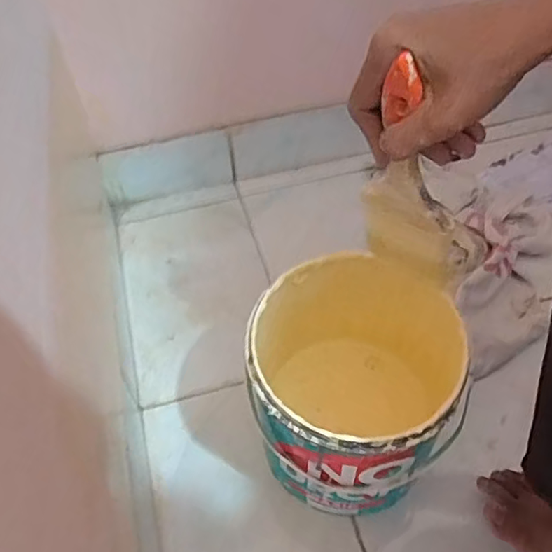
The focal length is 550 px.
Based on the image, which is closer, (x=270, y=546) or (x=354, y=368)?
(x=270, y=546)

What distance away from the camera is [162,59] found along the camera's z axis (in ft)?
2.265

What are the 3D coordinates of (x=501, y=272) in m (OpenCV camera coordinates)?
(0.283, -0.005, 0.696)

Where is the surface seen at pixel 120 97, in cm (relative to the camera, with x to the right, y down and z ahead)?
(-19.6, -22.5, 69.6)

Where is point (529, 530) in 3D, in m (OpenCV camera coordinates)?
(0.229, 0.230, 0.500)

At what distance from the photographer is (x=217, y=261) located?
76.0cm

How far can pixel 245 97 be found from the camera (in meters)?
0.762

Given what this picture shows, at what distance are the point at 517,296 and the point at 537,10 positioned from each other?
474 millimetres

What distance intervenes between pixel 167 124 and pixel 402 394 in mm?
463

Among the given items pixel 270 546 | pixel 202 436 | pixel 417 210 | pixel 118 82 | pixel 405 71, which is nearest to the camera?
pixel 405 71

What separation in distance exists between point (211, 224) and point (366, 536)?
45.9 centimetres

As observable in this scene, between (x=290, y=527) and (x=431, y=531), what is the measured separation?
0.446 ft

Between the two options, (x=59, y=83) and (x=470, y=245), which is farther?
(x=470, y=245)

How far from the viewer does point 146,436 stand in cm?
60.0

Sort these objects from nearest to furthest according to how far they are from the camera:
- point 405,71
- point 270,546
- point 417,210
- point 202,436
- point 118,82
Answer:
point 405,71 → point 417,210 → point 270,546 → point 202,436 → point 118,82

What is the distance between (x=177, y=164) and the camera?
0.843m

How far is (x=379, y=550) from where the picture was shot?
53.1cm

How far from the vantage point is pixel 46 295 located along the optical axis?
1.140 ft

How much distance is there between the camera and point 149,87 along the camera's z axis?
70.5cm

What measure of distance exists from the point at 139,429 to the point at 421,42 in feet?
1.575

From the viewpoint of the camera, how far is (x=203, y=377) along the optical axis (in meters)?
0.651

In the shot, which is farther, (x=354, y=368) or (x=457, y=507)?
(x=354, y=368)

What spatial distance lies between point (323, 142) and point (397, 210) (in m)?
0.494
